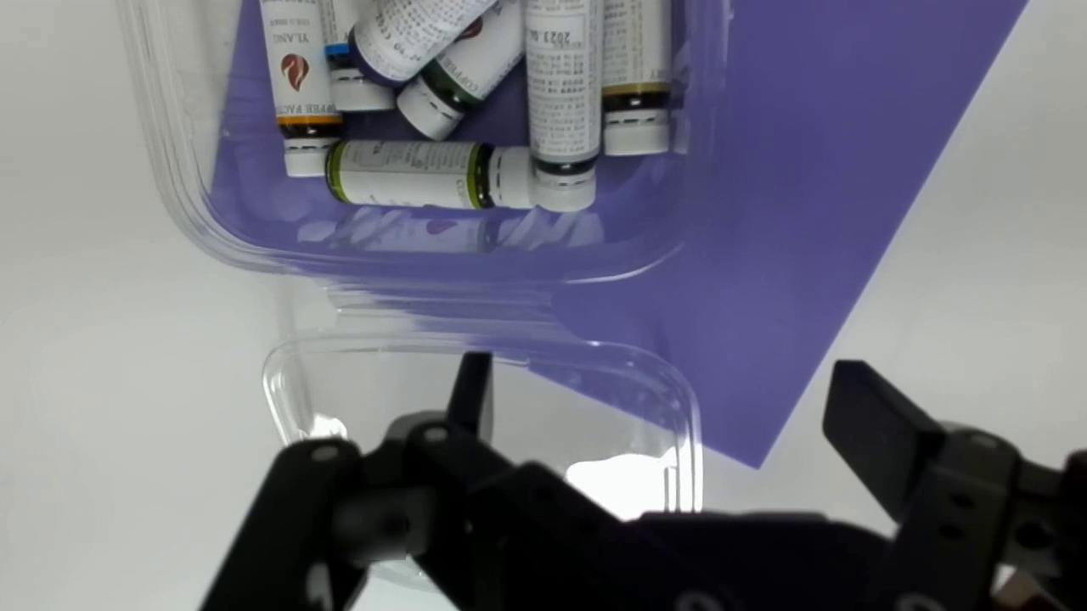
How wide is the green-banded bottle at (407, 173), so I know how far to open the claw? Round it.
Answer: 2 cm
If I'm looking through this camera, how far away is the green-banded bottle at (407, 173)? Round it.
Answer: 23 cm
